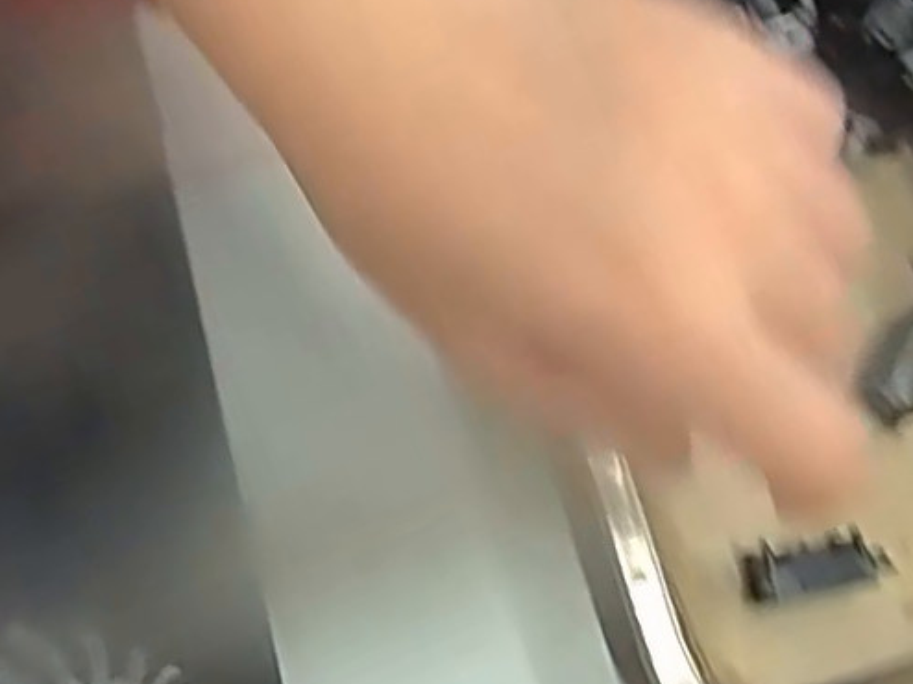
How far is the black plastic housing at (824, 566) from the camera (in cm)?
27.7
